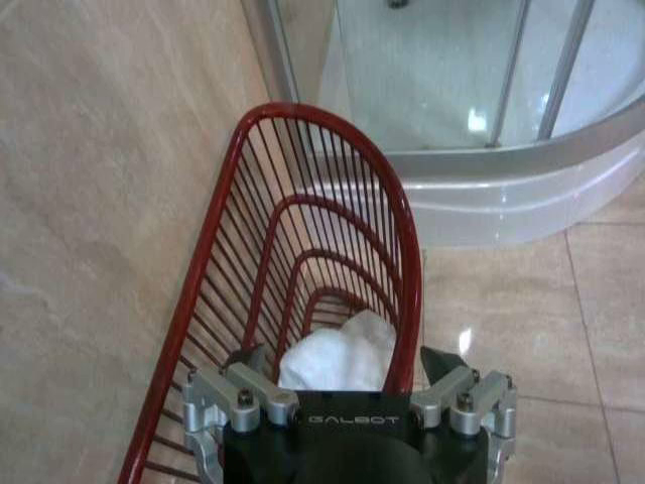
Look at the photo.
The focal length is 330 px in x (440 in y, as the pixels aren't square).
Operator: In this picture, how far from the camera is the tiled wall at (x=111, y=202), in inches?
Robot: about 11.1 inches
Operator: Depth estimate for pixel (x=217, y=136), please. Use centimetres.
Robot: about 43.8 centimetres
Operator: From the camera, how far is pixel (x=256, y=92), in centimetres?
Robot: about 54.6 centimetres
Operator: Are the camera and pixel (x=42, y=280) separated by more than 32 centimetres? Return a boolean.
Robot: false
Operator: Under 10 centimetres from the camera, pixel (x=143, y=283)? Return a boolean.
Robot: false
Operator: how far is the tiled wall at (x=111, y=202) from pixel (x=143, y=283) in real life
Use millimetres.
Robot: about 67 millimetres
